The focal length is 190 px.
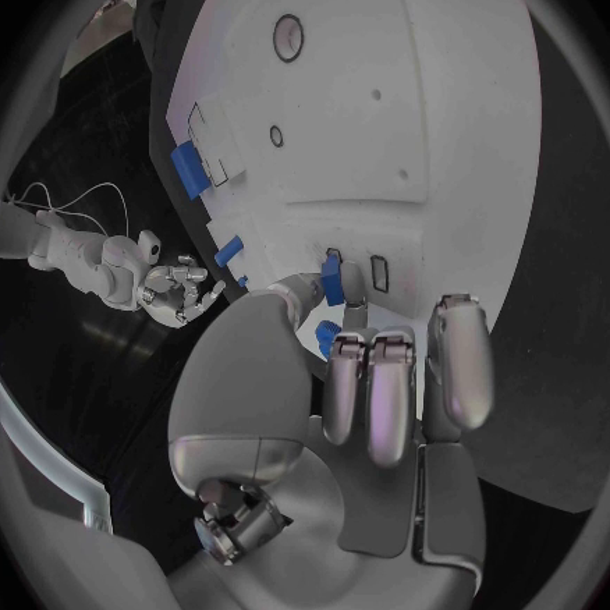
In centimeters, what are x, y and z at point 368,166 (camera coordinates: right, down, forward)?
(3.0, -5.5, 8.1)

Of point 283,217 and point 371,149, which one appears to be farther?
point 283,217

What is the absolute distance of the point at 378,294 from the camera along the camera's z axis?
0.423 ft

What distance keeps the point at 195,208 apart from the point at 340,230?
0.376 meters

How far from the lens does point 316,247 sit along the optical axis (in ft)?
0.482

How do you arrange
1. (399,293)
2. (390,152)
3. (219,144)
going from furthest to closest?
(219,144) > (399,293) > (390,152)

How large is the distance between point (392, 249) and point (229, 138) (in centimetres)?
15.8

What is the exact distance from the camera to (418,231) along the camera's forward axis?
87 mm

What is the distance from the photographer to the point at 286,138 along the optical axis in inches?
4.03

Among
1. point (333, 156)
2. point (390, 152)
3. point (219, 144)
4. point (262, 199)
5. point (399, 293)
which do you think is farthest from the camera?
point (262, 199)

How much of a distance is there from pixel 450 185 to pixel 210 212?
0.319m

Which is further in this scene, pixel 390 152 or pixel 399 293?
pixel 399 293

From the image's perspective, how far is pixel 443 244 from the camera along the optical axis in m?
0.081

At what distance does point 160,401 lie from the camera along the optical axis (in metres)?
0.997

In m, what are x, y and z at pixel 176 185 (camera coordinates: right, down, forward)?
(-0.319, -0.234, 0.374)

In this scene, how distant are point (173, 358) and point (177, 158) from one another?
4.096 feet

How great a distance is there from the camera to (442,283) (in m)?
0.094

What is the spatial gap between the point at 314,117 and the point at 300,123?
1.1 centimetres

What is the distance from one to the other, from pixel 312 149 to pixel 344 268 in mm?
64

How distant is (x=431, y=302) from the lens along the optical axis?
0.107 meters

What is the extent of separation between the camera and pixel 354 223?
11.3 centimetres

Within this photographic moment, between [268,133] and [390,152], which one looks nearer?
[390,152]

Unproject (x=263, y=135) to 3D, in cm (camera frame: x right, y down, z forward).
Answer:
(-3.0, -9.5, 11.3)
